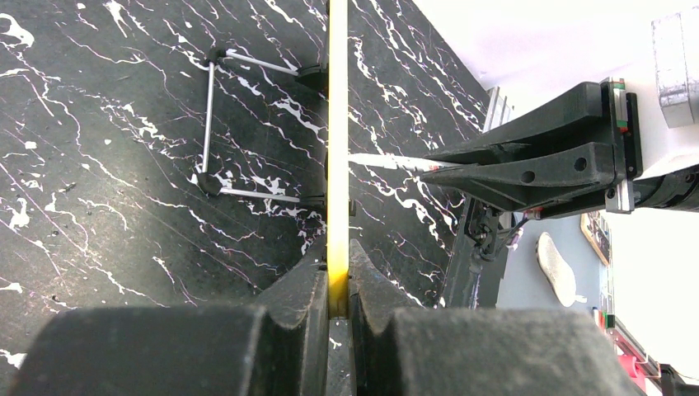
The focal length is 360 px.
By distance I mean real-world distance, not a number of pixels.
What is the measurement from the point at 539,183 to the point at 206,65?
323mm

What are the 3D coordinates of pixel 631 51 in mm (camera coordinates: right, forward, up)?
(509, 620, 265)

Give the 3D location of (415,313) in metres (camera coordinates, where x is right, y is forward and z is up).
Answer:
(0.007, 0.033, -0.010)

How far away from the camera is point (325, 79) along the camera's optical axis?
43.0 cm

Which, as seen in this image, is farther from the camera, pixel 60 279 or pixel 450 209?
pixel 450 209

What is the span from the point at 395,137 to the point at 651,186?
0.33 metres

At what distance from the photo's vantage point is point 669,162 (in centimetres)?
17.7

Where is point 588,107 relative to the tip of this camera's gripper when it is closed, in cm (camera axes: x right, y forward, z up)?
(14.0, 4.8, 7.1)

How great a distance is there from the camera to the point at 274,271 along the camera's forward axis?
1.145 ft

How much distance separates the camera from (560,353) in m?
0.03

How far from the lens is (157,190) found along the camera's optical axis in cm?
30.2

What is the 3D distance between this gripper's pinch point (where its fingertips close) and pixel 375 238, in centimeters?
29.8

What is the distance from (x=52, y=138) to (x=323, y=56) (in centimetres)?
31.2

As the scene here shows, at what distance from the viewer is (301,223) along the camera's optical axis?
38.2 centimetres

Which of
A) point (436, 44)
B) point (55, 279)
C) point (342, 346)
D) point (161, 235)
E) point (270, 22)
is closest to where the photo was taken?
point (55, 279)

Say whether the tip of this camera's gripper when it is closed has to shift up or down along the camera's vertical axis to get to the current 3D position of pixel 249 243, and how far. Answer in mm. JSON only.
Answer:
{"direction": "down", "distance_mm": 22}

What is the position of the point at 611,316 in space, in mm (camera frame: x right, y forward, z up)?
(638, 836, -272)

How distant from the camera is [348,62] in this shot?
496mm

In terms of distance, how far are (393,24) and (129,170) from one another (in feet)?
1.57

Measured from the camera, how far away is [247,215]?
34.7cm

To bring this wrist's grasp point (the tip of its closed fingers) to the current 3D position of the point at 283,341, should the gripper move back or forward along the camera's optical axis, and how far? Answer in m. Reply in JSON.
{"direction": "back", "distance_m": 0.105}

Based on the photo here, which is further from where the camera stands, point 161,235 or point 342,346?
point 342,346

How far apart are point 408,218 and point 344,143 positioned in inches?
15.24

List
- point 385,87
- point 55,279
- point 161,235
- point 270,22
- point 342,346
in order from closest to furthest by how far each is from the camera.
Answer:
point 55,279 → point 161,235 → point 342,346 → point 270,22 → point 385,87

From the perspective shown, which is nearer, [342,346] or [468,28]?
[342,346]

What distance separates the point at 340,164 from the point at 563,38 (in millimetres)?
720

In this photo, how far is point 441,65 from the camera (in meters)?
0.65
